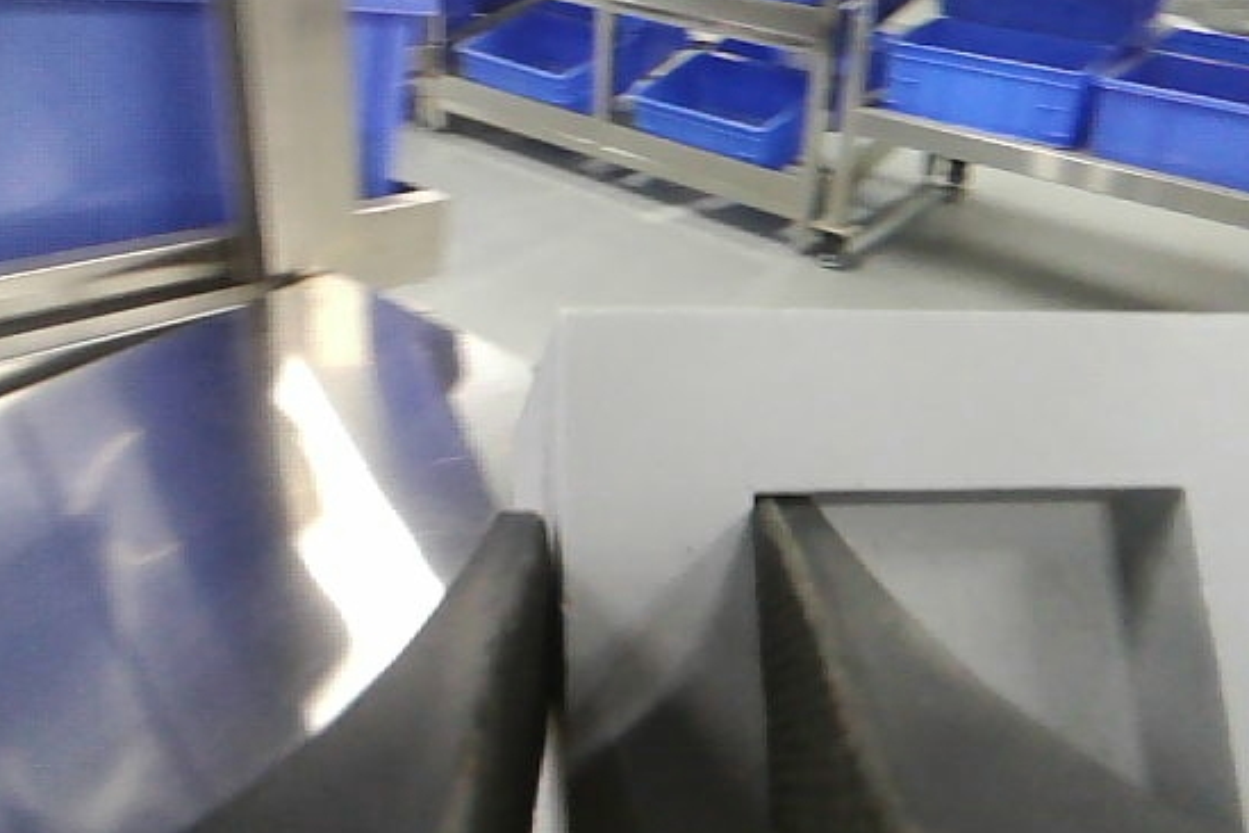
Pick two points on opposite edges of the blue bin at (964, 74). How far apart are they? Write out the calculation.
Actual span ~ 43.2 cm
Opposite edges: (887, 62), (1089, 96)
Apparent span = sqrt((1089 - 887)**2 + (96 - 62)**2) = 205 px
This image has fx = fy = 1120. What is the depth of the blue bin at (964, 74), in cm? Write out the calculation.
Distance from the camera = focal length * actual span / apparent span = 1120 * 43.2 / 205 = 236.0 cm
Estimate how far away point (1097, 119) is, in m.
2.28
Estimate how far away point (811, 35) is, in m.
2.57
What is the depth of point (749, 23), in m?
2.66
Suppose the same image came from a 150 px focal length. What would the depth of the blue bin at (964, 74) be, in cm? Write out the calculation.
Distance from the camera = focal length * actual span / apparent span = 150 * 43.2 / 205 = 31.6 cm
